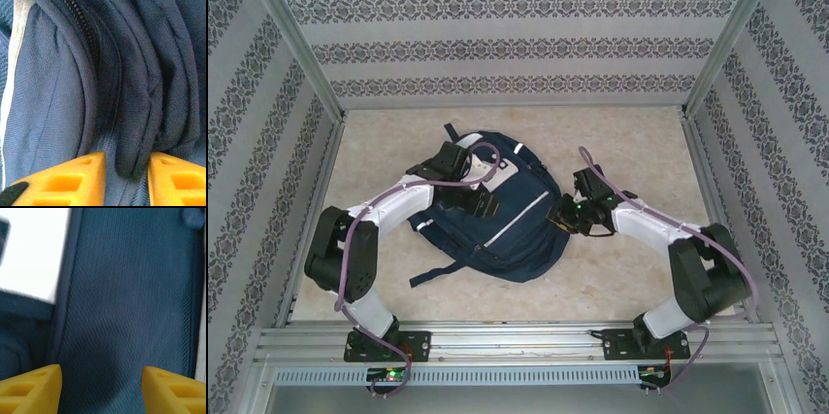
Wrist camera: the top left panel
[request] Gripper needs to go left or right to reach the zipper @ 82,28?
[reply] left
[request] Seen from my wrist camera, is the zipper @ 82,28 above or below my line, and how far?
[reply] 2.2 inches up
